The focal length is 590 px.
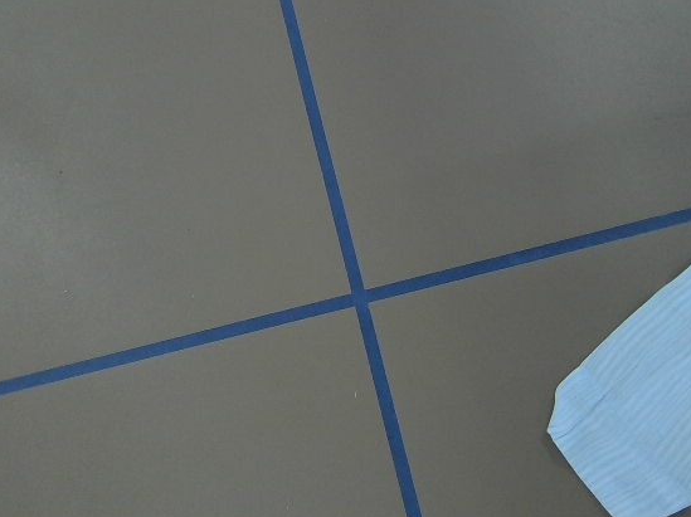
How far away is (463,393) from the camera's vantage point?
1.373ft

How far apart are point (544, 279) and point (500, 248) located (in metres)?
0.039

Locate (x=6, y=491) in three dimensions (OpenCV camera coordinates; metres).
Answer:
(-0.247, 0.170, 0.428)

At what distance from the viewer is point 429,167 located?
1.499 feet

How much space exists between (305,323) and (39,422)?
0.210m

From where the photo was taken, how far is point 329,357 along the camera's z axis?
1.415ft

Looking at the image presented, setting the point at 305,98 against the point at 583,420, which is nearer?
the point at 583,420

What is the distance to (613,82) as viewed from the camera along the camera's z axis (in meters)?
0.461

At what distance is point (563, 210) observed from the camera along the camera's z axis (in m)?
0.442

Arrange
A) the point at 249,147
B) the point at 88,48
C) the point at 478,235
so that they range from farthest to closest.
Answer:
the point at 88,48 > the point at 249,147 > the point at 478,235

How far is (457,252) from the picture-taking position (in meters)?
0.441

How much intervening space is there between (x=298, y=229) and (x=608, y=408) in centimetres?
25.9

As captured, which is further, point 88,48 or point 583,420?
point 88,48

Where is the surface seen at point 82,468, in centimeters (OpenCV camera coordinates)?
(-19.1, 15.3, 42.7)

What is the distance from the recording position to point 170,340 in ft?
1.454

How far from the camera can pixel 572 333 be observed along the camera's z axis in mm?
422

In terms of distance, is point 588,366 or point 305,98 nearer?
point 588,366

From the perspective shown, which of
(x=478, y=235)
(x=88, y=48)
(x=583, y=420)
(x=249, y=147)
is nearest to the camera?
(x=583, y=420)

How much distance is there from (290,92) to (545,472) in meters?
0.347

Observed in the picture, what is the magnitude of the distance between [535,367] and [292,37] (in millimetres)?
328

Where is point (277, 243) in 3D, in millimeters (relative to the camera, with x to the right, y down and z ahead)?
(-52, -12, 453)

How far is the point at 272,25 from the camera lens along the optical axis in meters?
0.494

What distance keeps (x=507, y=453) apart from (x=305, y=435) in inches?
5.65
